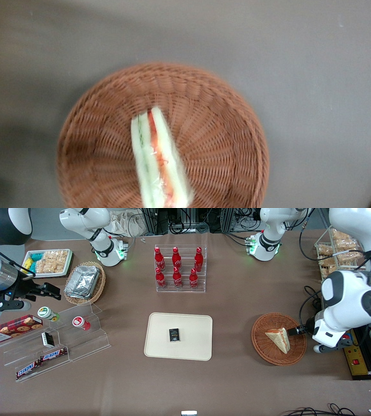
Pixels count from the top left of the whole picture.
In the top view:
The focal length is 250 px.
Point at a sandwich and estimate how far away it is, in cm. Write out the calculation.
Position in the image: (158, 167)
Edges: (135, 170), (180, 160)
Span in the image = √((180 - 135)² + (170 - 160)²) = 46 px
True span ≈ 5.7 cm
Depth = focal length · true span / span in the image = 250 · 5.7 / 46 = 31.0 cm
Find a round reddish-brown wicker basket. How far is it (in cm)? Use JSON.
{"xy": [227, 116], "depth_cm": 35.2}
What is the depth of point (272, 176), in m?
0.401
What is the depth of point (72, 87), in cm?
36.6
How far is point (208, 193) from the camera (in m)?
0.389
